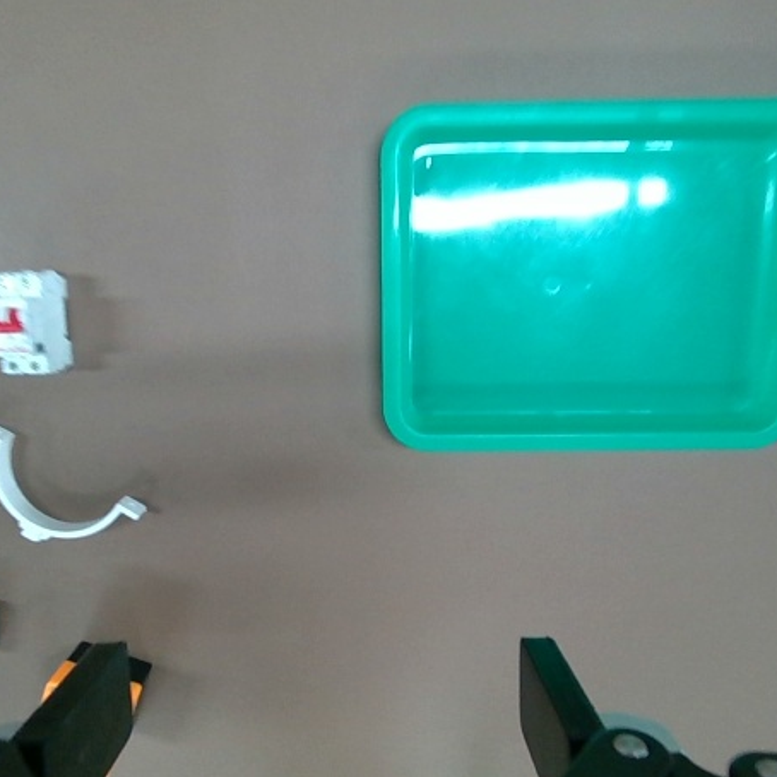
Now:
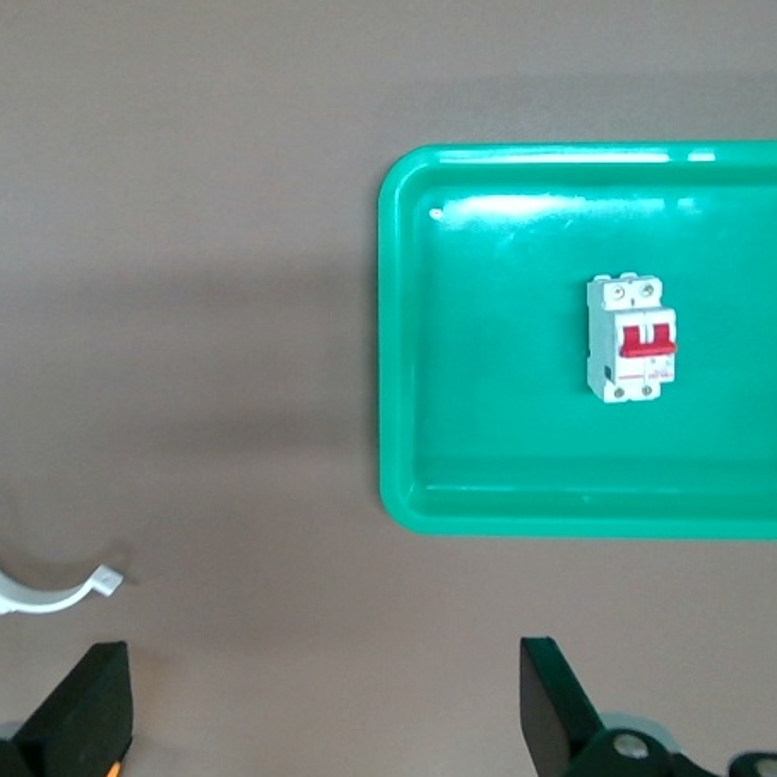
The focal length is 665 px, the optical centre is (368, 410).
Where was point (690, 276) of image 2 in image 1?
[647, 216]
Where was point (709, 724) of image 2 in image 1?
[681, 631]
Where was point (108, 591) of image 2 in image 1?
[134, 516]
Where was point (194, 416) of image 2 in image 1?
[216, 351]
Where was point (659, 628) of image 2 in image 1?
[633, 540]
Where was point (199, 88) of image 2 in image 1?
[226, 59]
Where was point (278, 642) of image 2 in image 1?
[290, 564]
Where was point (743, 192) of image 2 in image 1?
[687, 147]
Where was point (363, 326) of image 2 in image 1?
[367, 266]
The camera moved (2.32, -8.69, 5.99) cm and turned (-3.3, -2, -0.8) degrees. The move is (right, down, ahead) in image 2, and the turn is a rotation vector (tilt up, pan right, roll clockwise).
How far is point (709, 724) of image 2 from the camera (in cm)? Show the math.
Same point in image 1: (681, 631)
Lens distortion: small
Without the rotation = (681, 631) rotated by (3.3, 2, 0.8) degrees = (701, 597)
Parallax in y = 597 - 724 = -127 px
Pixels from centre = 597 - 410 = 187 px
Depth = (focal length × move down - pixels from centre × move ahead) / parallax = (665 × (-8.69) - 187 × 5.99) / (-127) = (-5778.85 - 1120.13) / (-127) = -6898.98 / (-127) = 54.3 cm
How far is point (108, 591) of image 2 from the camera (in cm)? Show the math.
Same point in image 1: (134, 516)
Lens distortion: small
Without the rotation = (134, 516) rotated by (3.3, 2, 0.8) degrees = (160, 473)
Parallax in y = 473 - 591 = -118 px
Pixels from centre = 473 - 410 = 63 px
Depth = (focal length × move down - pixels from centre × move ahead) / parallax = (665 × (-8.69) - 63 × 5.99) / (-118) = (-5778.85 - 377.37) / (-118) = -6156.22 / (-118) = 52.2 cm
